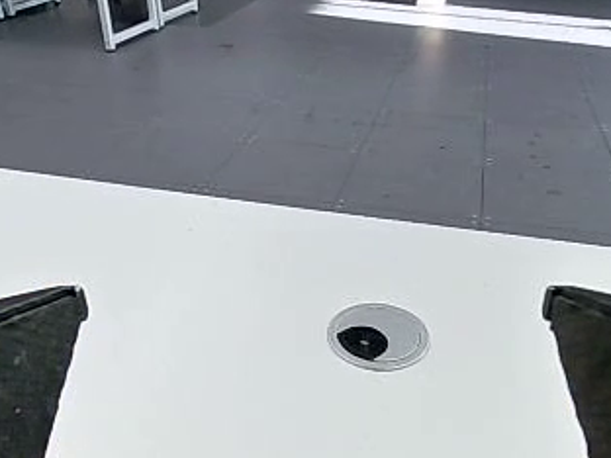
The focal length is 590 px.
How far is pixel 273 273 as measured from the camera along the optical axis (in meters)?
0.387

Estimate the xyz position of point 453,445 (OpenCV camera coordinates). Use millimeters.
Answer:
(68, 100, 267)

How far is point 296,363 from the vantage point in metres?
0.316

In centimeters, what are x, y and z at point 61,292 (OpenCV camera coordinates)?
(-3.8, 1.0, 9.4)

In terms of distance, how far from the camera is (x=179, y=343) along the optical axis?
33.2 centimetres

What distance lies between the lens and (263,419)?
0.283 m

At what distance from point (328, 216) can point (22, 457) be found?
374 millimetres

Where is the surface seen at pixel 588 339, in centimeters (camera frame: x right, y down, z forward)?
(4.2, 1.6, 8.6)

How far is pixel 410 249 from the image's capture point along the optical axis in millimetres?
407

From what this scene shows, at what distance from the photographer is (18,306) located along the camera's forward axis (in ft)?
0.271

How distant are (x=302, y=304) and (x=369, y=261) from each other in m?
0.063

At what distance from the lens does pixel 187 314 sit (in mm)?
354

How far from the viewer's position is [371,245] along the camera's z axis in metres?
0.413

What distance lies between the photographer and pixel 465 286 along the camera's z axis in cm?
37.1
